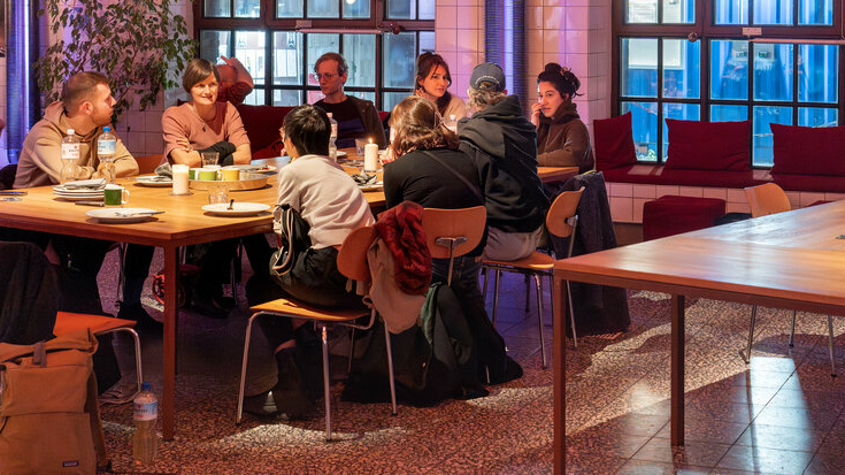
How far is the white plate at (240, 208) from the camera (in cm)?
500.8
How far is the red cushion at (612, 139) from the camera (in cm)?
845.3
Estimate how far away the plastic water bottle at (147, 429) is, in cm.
439.1
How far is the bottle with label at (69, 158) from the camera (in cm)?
567.2
